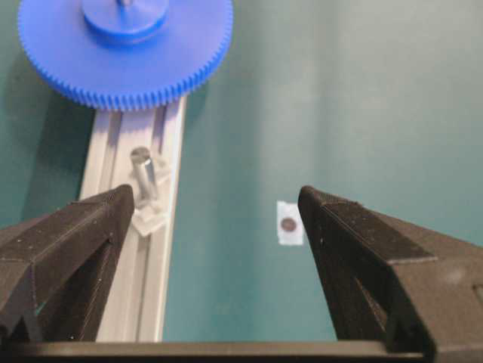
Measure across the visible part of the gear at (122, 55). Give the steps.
Actual span: about 13.9 cm
Opposite edges: (27, 55), (224, 55)
Span in pixels = 224 - 27 = 197 px
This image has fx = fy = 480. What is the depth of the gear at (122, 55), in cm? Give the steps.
Distance from the camera = focal length * actual span / span in pixels = 480 * 13.9 / 197 = 33.9 cm
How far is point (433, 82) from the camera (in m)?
0.418
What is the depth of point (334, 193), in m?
0.366
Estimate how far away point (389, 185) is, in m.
0.371
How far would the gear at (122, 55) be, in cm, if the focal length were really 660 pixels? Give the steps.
Distance from the camera = focal length * actual span / span in pixels = 660 * 13.9 / 197 = 46.6 cm
